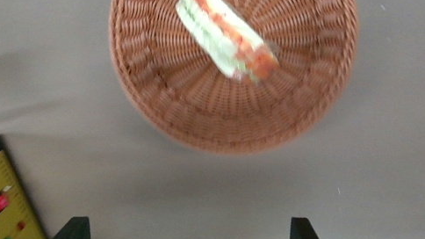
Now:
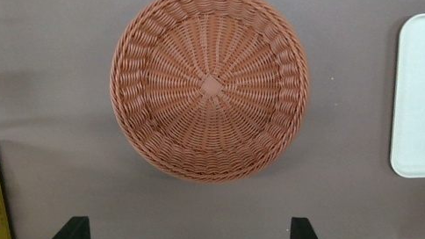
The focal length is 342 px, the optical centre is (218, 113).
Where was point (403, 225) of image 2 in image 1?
out of view
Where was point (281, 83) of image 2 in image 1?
[319, 22]
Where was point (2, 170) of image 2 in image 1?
[15, 165]
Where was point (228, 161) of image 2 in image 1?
[264, 124]
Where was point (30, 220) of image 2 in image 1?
[57, 213]
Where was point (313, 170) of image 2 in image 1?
[366, 122]
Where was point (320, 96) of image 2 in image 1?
[369, 31]
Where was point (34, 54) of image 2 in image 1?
[19, 31]
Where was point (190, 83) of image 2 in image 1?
hidden
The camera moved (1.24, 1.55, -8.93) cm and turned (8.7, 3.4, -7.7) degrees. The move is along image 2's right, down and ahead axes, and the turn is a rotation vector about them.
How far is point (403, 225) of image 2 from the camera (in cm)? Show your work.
Same point in image 1: out of view, so can't triangulate
Depth by eye ≈ 59.5 cm
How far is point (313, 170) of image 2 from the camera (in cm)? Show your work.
Same point in image 1: (366, 122)
Lens distortion: small
With the camera's turn undone = (366, 122) rotated by (-8.7, -3.4, 7.7) degrees = (339, 192)
Disparity in x = 339 - 313 = 26 px
Pixels from centre = 339 - 218 = 121 px
Depth = (focal length × move right - pixels from centre × move ahead) / disparity = (342 × 1.24 - 121 × (-8.93)) / 26 = (424.08 - (-1080.53)) / 26 = 1504.61 / 26 = 57.9 cm
